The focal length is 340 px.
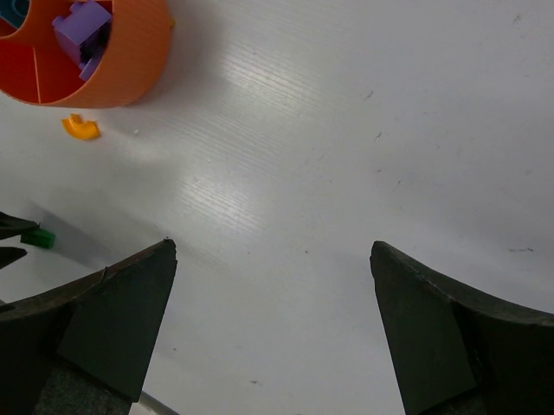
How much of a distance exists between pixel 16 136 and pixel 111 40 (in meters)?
0.238

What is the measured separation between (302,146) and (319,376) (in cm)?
22.9

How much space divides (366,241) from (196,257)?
0.570ft

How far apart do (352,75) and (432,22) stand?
7.3 cm

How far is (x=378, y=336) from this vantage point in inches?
12.61

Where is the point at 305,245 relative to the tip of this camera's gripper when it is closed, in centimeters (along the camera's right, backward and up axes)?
(2.6, -17.5, -2.0)

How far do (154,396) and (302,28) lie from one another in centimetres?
42.7

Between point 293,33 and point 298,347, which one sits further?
point 298,347

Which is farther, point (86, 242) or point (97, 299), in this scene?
point (86, 242)

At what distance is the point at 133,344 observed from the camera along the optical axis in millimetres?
110

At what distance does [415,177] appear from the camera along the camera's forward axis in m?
0.292

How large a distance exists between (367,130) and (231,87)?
132 mm

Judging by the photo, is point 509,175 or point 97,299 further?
point 509,175

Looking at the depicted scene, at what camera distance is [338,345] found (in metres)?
0.331

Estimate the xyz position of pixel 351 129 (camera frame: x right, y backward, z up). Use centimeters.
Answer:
(5.9, -29.9, 6.7)

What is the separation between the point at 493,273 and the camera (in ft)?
0.944

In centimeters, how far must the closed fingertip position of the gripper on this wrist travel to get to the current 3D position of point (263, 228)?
18.4

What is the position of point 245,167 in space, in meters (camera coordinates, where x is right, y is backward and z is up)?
(-0.037, -0.328, 0.037)

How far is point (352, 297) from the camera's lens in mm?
321

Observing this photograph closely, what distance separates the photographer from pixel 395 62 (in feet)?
0.927

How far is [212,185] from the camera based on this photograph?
0.339 metres

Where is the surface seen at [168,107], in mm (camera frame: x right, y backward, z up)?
(-115, -338, 98)

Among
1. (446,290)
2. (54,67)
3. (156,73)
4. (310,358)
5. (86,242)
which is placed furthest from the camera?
(86,242)

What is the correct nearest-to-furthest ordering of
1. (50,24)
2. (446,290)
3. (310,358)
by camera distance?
(446,290)
(50,24)
(310,358)

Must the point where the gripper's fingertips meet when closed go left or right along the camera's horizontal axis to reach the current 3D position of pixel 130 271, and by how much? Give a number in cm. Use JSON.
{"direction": "left", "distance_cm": 4.4}

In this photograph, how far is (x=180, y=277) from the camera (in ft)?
1.191

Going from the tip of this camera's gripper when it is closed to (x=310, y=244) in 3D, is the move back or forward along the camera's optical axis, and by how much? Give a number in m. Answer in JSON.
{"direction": "forward", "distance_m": 0.174}
